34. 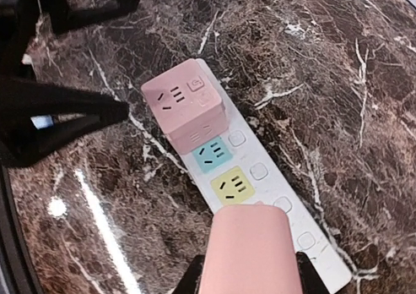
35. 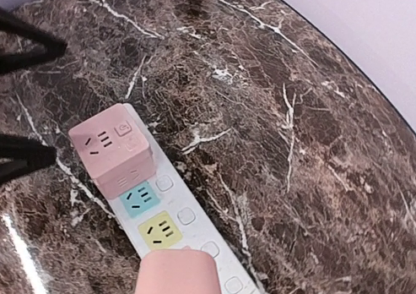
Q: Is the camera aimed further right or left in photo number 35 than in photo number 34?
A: right
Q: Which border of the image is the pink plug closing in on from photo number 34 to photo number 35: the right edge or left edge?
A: left edge
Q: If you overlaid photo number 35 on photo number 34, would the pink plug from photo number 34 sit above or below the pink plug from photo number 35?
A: above
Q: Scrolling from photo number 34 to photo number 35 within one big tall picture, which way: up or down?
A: up
